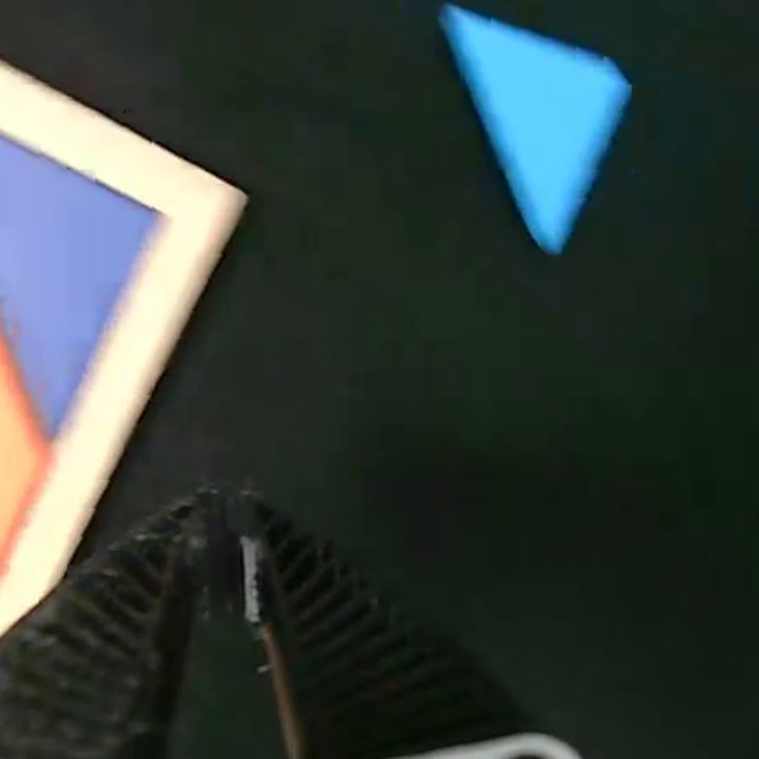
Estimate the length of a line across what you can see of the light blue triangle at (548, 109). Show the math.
Physical size ≈ 2.9 cm
Edges: (490, 135), (624, 77)
Apparent size = sqrt((624 - 490)^2 + (135 - 77)^2) = 146 px
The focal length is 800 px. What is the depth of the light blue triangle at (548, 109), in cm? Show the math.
Distance = focal length * physical size / apparent size = 800 * 2.9 / 146 = 15.9 cm
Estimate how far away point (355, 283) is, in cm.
16.3
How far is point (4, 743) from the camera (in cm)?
8.0
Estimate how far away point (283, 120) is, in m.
0.16
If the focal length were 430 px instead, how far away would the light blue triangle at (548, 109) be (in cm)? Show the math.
Distance = focal length * physical size / apparent size = 430 * 2.9 / 146 = 8.5 cm
